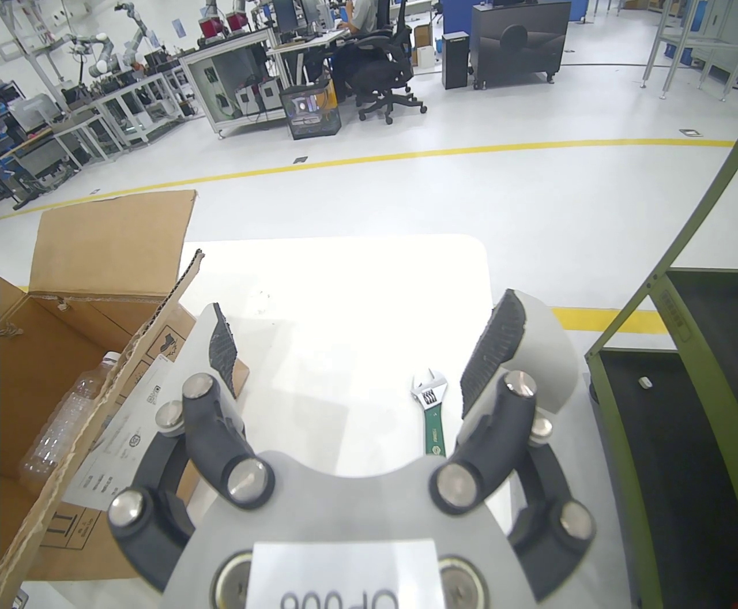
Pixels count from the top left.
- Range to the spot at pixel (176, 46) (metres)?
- 4.113m
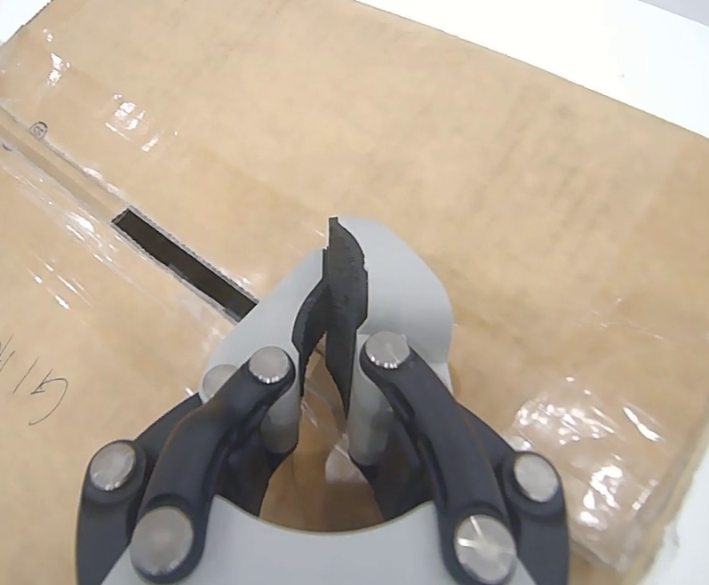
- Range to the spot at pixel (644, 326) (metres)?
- 0.106m
